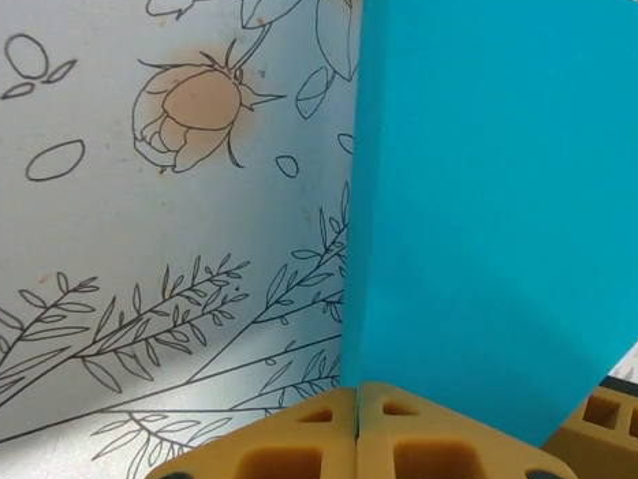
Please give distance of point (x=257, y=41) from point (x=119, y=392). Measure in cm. The vector from point (x=257, y=41) to point (x=119, y=392) has a length of 6.4 centimeters.
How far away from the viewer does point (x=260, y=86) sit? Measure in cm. The z-distance from the camera to point (x=260, y=86) is 9.2 centimeters.
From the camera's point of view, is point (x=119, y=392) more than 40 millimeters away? yes
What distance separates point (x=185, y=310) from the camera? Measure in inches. The camera sees point (x=185, y=310) at a depth of 3.8 inches.
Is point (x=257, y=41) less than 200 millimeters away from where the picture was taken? yes
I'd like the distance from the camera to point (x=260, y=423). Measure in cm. Along the camera's viewing axis, point (x=260, y=423) is 7.8 centimeters out.
